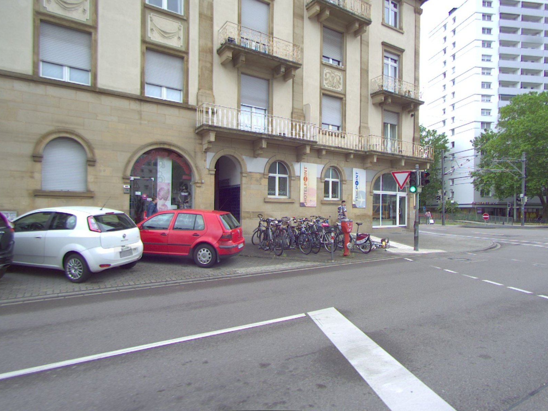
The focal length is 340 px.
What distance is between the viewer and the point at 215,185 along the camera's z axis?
1797cm

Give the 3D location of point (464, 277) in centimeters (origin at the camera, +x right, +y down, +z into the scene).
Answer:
(431, 157, 774)

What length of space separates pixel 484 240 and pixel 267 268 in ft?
42.6

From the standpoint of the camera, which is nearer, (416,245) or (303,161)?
(416,245)

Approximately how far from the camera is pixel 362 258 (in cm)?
1071

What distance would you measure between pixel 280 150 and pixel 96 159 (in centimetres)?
836

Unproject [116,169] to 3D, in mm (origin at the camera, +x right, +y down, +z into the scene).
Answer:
(-6005, -1336, 12735)

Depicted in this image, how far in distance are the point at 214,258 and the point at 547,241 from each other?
56.2 ft

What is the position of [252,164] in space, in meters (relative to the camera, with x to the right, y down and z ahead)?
(-1.04, -1.88, 16.03)

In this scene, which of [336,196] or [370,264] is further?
[336,196]

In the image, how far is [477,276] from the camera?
7878mm

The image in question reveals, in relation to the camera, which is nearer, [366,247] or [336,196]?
[366,247]

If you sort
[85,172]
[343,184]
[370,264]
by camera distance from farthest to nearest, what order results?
1. [343,184]
2. [85,172]
3. [370,264]

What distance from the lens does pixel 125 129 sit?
12.9m

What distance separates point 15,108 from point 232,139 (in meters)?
8.01

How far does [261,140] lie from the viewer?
15469 mm

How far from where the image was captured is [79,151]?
12222mm

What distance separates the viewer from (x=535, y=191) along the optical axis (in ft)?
203

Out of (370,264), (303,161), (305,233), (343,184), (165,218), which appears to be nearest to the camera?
(370,264)

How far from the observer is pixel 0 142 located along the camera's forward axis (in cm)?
1079

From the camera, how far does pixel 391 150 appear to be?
2264 centimetres

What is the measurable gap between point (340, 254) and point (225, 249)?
4241 mm

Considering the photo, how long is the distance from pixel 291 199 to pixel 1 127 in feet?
39.1
